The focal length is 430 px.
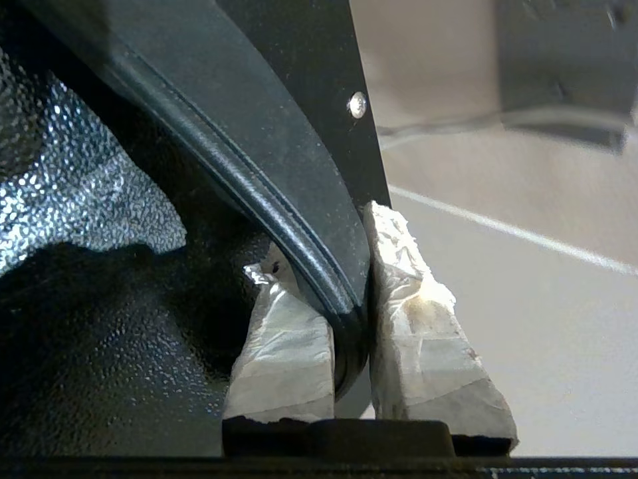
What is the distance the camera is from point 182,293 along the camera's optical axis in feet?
0.358

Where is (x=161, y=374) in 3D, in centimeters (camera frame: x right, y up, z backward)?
(-4.1, -3.5, -10.9)

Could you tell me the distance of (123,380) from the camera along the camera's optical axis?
0.331ft

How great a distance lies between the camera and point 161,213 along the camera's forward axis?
0.099 m

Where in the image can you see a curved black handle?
[277,167]

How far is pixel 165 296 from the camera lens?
0.105 metres

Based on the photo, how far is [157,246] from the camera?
10.0 centimetres

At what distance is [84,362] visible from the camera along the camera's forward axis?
0.092 meters

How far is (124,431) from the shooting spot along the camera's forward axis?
0.345ft

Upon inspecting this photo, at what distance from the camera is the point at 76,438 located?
96 mm
